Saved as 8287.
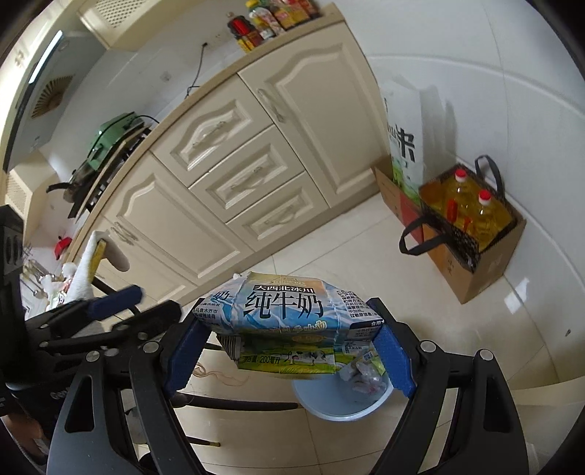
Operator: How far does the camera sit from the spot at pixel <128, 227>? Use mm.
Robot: Roughly 814 mm from the viewpoint.
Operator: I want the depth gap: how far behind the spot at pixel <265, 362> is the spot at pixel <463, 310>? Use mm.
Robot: Just about 411 mm.
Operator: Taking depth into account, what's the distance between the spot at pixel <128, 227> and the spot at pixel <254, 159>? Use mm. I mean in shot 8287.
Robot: 632 mm or so.
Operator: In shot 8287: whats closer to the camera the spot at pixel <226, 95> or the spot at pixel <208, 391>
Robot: The spot at pixel <226, 95> sits closer.
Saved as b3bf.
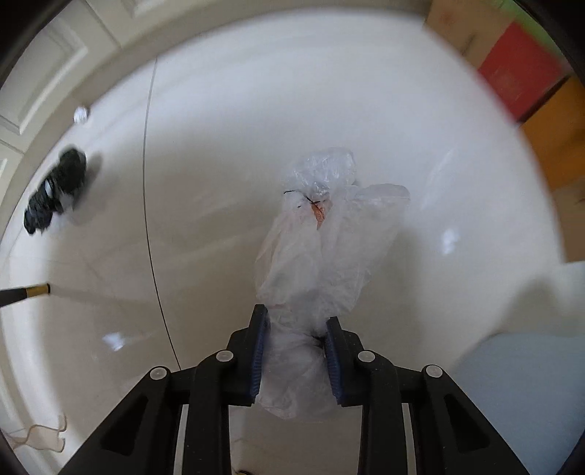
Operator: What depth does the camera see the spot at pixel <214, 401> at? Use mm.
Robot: 50 mm or so.
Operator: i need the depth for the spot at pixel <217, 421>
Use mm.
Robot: It's roughly 44 mm from the lens.
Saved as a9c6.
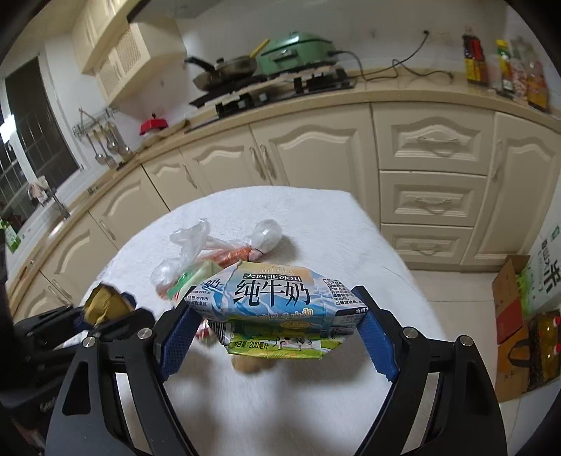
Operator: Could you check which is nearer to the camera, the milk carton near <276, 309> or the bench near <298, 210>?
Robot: The milk carton is the nearer one.
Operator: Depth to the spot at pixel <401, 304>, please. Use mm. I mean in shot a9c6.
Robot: Depth: 138 mm.
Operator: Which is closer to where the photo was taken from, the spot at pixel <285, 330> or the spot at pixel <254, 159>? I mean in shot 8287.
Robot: The spot at pixel <285, 330> is closer.
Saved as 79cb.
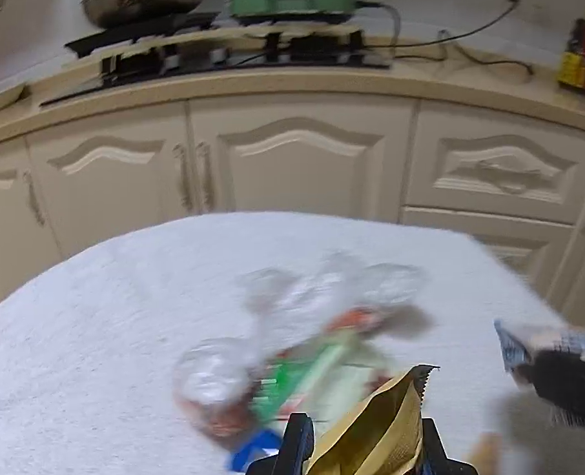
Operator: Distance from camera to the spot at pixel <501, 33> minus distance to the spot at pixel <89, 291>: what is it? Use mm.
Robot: Around 708 mm deeper.
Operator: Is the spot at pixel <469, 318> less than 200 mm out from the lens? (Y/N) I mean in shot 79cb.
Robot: N
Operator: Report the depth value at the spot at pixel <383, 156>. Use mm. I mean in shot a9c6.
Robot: Its depth is about 562 mm.
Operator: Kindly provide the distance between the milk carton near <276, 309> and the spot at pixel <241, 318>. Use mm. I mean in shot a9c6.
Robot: About 17 mm.
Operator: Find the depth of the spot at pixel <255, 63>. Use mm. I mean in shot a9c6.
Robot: Maybe 712 mm.
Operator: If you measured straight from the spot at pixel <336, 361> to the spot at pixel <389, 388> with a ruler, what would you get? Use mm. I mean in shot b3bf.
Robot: ~23 mm
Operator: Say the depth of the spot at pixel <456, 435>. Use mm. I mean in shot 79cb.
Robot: About 226 mm.
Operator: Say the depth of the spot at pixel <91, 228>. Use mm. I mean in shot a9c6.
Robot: The depth is 794 mm.
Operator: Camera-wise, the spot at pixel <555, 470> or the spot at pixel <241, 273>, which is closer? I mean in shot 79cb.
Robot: I'd say the spot at pixel <555, 470>.
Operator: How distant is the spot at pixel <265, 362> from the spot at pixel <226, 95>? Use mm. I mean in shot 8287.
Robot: I get 732 mm.
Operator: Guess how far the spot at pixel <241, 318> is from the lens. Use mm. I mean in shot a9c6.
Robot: Around 89 mm.
